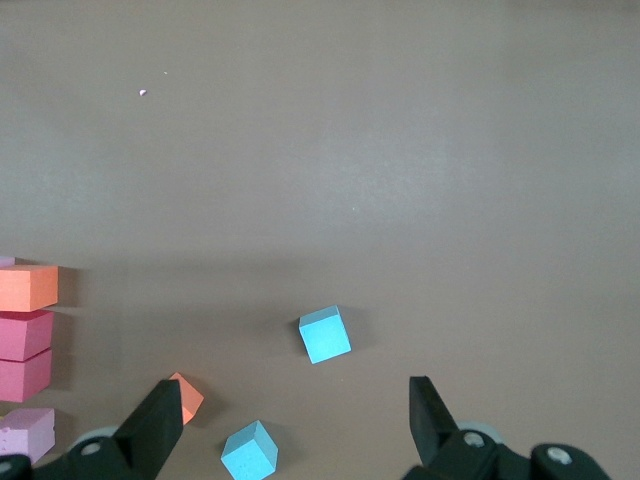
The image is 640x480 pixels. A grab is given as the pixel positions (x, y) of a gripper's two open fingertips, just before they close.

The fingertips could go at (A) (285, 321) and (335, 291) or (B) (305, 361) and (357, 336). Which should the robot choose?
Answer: B

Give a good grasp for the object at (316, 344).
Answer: [[299, 340], [350, 323]]

